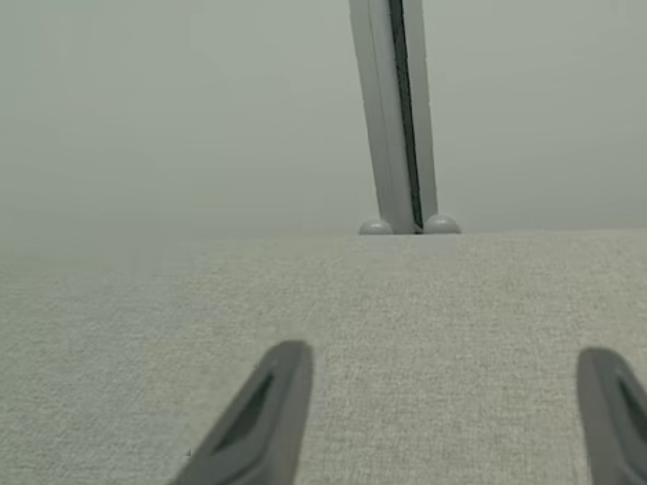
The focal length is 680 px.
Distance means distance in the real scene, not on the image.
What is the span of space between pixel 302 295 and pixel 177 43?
1.400 feet

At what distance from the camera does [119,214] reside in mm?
818

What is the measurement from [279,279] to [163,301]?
6.2 centimetres

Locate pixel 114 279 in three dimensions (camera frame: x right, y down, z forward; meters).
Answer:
(-0.122, 0.023, 0.427)

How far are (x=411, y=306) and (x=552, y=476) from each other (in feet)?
0.444

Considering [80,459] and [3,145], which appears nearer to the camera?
[80,459]

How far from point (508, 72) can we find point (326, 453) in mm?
495

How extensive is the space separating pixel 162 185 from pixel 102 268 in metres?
0.348

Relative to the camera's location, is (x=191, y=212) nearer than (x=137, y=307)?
No

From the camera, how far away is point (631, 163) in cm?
64.4

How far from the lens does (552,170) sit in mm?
671

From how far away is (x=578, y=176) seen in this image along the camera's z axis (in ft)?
2.182

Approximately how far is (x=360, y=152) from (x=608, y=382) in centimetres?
63.6

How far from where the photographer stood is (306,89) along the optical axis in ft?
2.300

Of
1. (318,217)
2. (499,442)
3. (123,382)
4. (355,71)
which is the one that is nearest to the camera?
(499,442)

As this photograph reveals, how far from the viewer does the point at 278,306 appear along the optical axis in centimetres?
36.0

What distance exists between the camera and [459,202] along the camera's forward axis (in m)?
0.716

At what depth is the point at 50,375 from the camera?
33.1 centimetres

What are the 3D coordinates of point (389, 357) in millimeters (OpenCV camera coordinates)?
(28, 51, 297)

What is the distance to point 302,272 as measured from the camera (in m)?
0.397

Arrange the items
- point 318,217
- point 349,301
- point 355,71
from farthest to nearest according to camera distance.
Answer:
point 318,217, point 355,71, point 349,301

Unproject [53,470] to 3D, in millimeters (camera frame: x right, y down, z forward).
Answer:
(-102, 87, 269)

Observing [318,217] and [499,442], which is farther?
[318,217]
